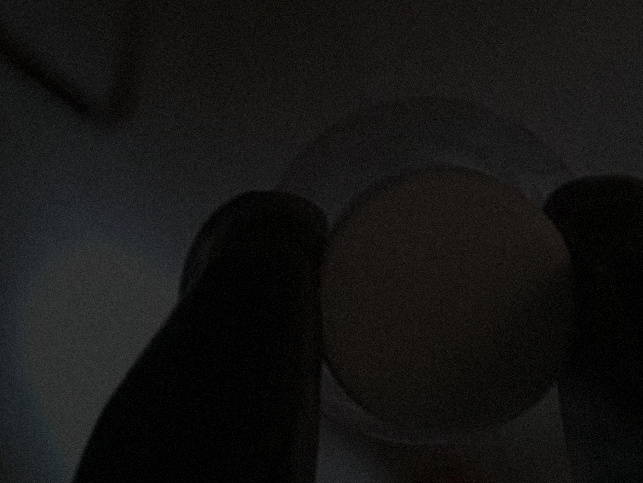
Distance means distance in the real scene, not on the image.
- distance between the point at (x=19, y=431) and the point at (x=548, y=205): 88 cm
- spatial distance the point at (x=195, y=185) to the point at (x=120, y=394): 66 cm
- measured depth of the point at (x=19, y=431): 89 cm
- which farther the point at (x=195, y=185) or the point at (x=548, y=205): The point at (x=195, y=185)
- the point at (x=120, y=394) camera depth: 7 cm
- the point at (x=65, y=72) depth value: 75 cm
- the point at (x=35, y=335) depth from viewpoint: 85 cm
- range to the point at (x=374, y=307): 9 cm
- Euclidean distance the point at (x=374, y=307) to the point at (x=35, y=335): 82 cm
